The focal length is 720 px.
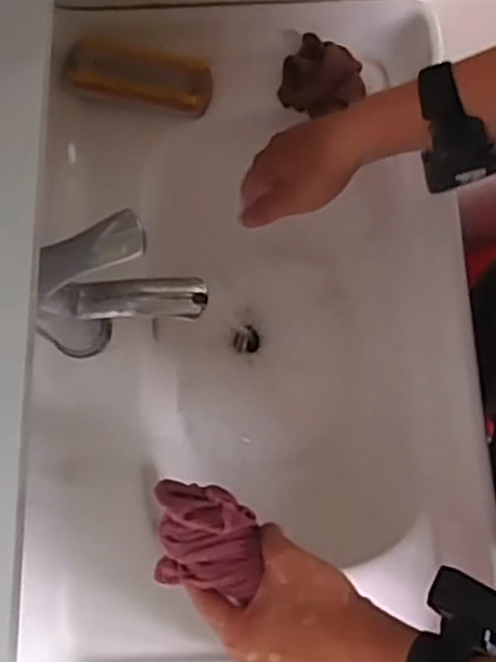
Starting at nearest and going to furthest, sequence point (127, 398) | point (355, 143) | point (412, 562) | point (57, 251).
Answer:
1. point (57, 251)
2. point (355, 143)
3. point (412, 562)
4. point (127, 398)

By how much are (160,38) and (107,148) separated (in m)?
0.119

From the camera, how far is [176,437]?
72.1cm

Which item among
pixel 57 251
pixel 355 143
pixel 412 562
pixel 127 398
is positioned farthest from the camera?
pixel 127 398

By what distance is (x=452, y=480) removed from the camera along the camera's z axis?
2.014 feet

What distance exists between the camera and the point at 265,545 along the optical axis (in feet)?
1.878

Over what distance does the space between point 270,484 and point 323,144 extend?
0.325m

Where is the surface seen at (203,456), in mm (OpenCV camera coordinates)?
(-41, 116, 713)

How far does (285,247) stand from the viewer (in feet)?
2.508

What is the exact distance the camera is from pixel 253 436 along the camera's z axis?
703 millimetres

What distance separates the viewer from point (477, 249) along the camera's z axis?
1487 millimetres

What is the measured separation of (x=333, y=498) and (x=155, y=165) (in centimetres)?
35.9

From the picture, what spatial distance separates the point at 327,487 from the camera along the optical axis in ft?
2.202

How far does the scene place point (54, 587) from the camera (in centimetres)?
61.5

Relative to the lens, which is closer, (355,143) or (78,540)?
(355,143)

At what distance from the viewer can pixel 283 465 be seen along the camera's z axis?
69.4 centimetres

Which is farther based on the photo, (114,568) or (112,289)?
(114,568)

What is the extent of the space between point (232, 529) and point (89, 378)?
0.187m

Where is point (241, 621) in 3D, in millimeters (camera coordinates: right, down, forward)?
(-3, 203, 544)

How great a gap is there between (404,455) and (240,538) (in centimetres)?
17.0

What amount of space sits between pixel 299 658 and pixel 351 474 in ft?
0.575

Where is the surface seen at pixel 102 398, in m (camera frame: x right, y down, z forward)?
(-0.126, 0.056, 0.648)

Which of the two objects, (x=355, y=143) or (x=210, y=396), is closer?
(x=355, y=143)
